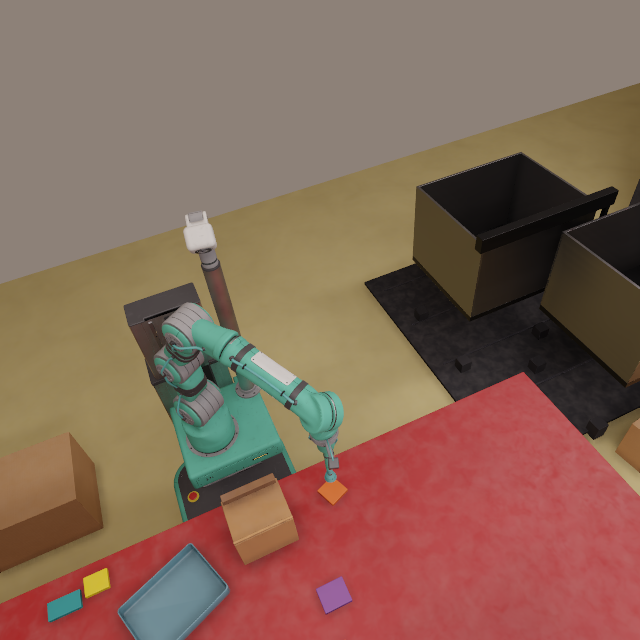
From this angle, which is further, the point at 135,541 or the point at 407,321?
the point at 407,321

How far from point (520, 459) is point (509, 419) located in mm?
130

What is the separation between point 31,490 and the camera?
2.218 meters

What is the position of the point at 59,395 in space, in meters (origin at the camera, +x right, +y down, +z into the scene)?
(-1.462, 0.424, 2.949)

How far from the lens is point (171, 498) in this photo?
246.2 cm

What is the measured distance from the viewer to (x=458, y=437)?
5.006ft

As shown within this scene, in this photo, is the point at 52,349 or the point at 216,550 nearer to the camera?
the point at 216,550

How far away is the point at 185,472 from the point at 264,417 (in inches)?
28.73

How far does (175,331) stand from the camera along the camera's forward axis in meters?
1.219

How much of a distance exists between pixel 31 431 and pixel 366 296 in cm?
203.1

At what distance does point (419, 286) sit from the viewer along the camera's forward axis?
3.273 meters

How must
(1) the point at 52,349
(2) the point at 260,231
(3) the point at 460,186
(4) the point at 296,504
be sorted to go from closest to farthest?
(4) the point at 296,504, (3) the point at 460,186, (1) the point at 52,349, (2) the point at 260,231

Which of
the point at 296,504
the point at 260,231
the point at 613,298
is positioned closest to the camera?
the point at 296,504

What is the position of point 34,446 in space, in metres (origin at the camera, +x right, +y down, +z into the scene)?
(-1.288, 0.570, 2.370)

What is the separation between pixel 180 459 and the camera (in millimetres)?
2601

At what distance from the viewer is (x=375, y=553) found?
1321mm

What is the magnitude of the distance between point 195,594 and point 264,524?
0.250m

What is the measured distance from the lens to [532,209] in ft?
8.759

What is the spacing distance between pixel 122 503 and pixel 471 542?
176.4 centimetres

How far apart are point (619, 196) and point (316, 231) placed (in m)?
2.192

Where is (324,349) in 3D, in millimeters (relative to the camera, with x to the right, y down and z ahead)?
(26, 169, 3016)

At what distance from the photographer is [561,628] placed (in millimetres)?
1175

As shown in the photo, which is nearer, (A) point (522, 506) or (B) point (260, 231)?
(A) point (522, 506)
